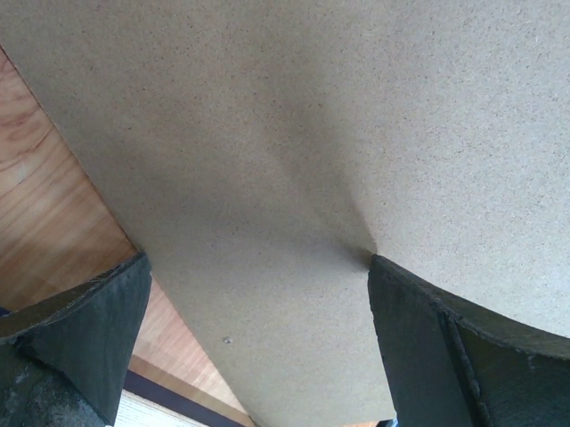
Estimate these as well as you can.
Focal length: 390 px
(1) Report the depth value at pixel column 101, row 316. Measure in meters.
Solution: 0.100 m
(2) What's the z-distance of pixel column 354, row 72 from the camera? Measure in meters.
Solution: 0.115 m
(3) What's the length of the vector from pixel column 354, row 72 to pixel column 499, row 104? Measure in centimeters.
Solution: 4.9 cm
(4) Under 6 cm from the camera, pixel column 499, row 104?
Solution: no
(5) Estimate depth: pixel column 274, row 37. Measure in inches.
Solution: 4.2 in
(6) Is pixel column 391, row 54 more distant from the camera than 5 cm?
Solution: yes
